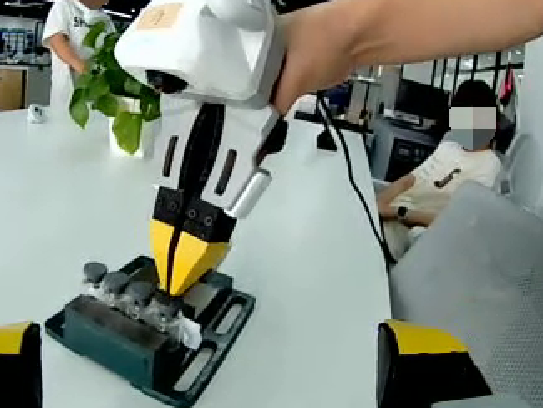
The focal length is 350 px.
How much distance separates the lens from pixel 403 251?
1142mm

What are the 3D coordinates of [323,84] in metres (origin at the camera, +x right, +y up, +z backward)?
(0.034, 0.072, -0.208)

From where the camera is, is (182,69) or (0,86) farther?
(0,86)

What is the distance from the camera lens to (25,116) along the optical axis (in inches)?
37.13

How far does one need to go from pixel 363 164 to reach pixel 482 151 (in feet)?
1.579

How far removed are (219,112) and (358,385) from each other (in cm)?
24.3

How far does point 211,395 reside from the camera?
0.230 metres

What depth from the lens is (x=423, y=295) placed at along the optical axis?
14.54 inches

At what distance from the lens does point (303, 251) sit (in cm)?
48.0

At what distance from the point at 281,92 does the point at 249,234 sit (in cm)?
31.9

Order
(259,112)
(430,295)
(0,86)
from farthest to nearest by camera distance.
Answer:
(0,86) > (430,295) > (259,112)

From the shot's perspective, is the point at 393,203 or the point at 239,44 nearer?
the point at 239,44

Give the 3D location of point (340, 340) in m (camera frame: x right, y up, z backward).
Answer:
(0.070, -0.130, -0.320)

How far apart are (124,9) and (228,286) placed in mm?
6194

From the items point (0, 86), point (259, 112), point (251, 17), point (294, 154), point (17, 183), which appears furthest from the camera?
point (0, 86)

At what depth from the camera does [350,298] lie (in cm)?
39.3

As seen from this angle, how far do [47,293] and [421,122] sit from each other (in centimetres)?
312.1

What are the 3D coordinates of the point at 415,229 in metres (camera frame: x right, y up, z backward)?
(0.490, -0.092, -1.126)

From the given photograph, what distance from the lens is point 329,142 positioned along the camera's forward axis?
1214 mm

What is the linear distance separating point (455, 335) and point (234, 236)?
31.1cm

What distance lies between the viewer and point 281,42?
185mm

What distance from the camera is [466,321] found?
28.6 centimetres
